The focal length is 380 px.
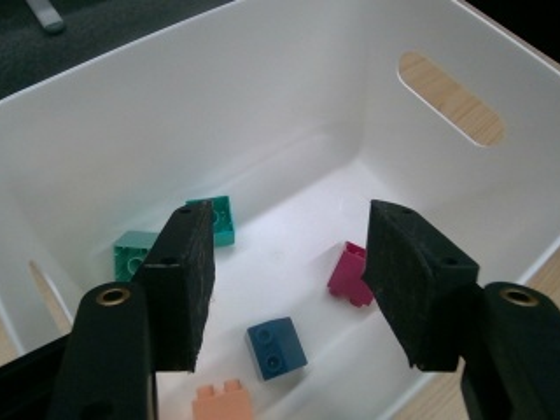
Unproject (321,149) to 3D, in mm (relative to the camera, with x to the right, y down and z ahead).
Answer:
(35, -52, 332)

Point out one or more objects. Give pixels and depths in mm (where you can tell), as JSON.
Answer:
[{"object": "white bin", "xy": [58, 158], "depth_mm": 187}, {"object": "orange studded brick", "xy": [226, 403]}]

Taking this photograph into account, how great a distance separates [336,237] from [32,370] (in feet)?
0.833

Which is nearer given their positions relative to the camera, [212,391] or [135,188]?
[212,391]

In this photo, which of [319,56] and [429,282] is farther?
[319,56]

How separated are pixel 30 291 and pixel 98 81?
9.8 centimetres

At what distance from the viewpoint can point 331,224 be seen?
0.999 feet

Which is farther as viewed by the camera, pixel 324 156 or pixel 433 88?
pixel 433 88

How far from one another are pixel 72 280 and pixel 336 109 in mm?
235

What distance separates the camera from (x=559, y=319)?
65 millimetres

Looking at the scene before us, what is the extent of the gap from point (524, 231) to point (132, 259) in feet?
0.773

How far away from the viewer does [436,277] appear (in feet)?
0.243

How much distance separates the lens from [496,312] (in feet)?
0.218

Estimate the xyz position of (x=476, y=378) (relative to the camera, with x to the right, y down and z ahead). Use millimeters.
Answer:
(35, 30, 70)

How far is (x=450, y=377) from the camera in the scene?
0.266 metres

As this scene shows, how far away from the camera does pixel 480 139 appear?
14.66 inches

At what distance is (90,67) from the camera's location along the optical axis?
0.164m

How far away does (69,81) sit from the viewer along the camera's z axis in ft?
0.531
